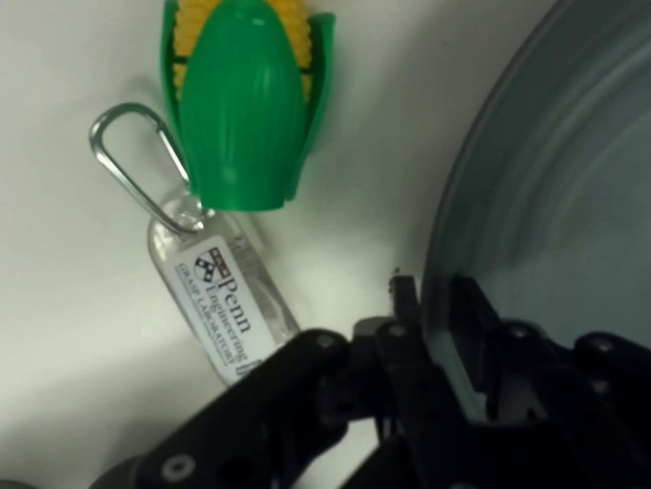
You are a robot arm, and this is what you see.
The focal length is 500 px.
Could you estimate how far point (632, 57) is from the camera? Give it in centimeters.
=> 15.3 centimeters.
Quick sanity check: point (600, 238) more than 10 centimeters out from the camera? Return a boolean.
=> True
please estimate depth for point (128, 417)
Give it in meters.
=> 0.214 meters.
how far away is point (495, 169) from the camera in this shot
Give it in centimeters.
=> 16.3 centimeters.
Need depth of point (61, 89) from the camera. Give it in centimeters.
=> 16.7 centimeters.
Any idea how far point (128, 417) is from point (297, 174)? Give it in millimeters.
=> 137 millimeters.
